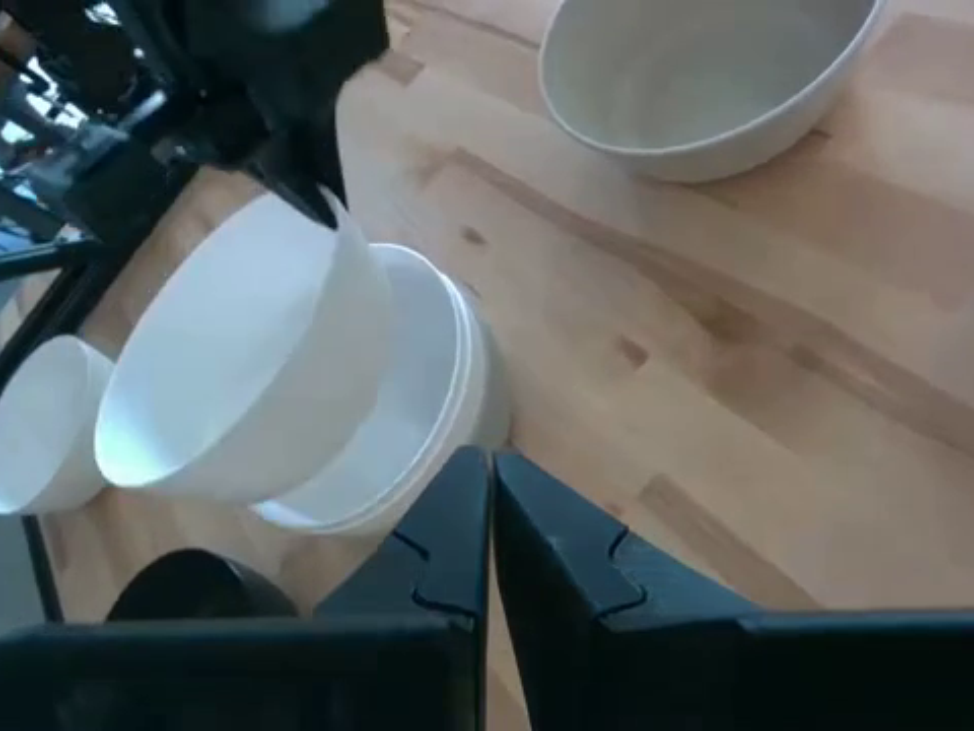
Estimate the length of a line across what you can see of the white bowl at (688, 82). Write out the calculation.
True size ≈ 14.6 cm
Edges: (542, 91), (839, 91)
Size in pixels = 839 - 542 = 297 px
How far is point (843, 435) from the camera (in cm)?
29.2
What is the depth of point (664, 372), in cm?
34.6
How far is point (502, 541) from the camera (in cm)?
9.3
